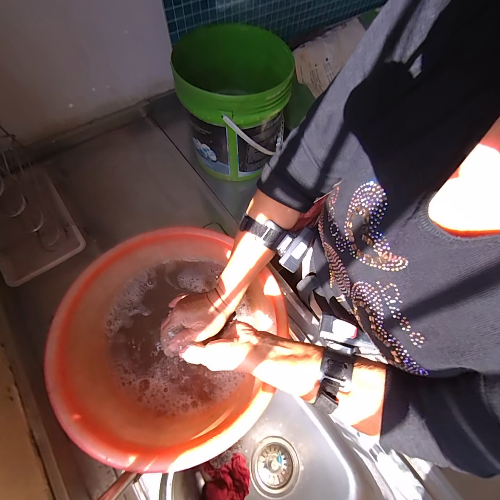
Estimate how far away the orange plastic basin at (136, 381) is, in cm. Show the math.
Edge pixels: (166, 228), (166, 473)
Real size ≈ 44.4 cm
Size in pixels = 473 - 228 = 245 px
Focal length ≈ 250 px
Distance from the camera = focal length · real size / size in pixels = 250 · 44.4 / 245 = 45.3 cm
